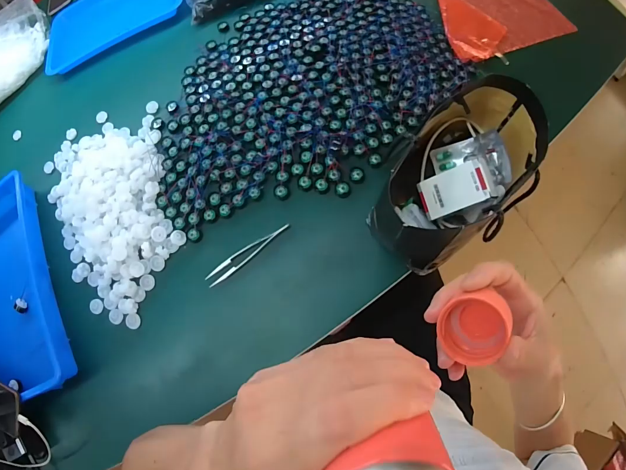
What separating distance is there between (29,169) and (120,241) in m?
0.310

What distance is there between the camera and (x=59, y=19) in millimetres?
604

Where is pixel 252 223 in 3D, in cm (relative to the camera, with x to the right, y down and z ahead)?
(-7.7, -1.4, 46.2)

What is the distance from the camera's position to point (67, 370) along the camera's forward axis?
1.246 ft

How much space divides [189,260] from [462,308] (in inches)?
13.61

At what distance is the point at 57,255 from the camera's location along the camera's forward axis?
0.452 meters

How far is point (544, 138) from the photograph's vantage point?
0.309 metres

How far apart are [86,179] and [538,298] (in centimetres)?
57.3

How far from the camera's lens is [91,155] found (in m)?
0.479

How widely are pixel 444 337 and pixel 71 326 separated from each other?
1.599 feet

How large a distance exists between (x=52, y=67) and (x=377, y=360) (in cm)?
79.6

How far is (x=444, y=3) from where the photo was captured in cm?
52.1

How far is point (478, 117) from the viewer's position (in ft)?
1.286

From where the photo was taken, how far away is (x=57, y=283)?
443mm

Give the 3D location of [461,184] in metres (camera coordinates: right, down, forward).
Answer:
(0.143, -0.048, 0.325)

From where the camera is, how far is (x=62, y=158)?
0.499 metres

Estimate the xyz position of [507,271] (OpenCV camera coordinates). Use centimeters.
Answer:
(13.2, 2.4, 21.7)
